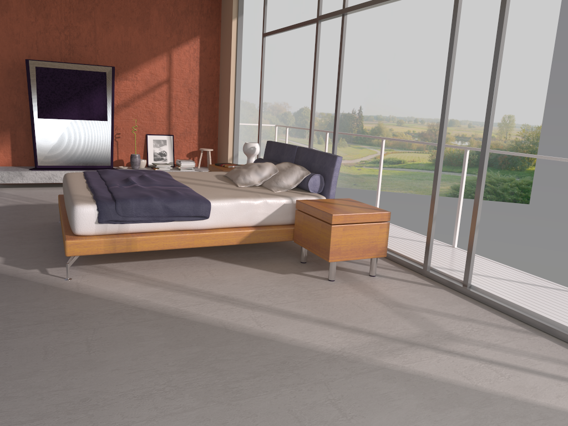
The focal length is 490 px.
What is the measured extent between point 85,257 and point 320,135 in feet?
70.2

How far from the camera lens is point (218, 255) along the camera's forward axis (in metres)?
4.51

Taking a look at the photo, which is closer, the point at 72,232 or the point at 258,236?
the point at 72,232

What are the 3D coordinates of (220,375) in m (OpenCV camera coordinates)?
(-0.32, 0.82, 2.49)

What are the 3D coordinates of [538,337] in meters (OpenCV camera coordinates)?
(1.63, 0.80, 3.15)

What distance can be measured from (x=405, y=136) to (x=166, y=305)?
22061mm

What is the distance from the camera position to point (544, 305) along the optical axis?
3496 millimetres

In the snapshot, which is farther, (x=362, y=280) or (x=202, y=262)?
(x=202, y=262)

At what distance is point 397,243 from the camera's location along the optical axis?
4.98m

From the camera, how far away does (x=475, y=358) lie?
2821 millimetres

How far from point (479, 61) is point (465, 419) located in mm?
23207

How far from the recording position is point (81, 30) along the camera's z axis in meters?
7.57

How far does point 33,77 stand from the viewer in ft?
23.2

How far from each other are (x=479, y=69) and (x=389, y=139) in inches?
760

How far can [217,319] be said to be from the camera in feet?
10.3

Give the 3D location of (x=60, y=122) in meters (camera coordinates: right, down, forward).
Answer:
(-3.32, -1.35, 7.31)

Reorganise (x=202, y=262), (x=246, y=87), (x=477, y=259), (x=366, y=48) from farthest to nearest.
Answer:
(x=246, y=87), (x=366, y=48), (x=477, y=259), (x=202, y=262)

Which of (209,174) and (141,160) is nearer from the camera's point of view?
(209,174)

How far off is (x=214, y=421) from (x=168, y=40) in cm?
728

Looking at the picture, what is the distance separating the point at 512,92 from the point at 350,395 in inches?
918

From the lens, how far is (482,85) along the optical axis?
22.6 m

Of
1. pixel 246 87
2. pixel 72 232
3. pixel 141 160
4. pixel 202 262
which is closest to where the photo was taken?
pixel 72 232

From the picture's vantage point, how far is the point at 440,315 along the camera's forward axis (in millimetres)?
3407
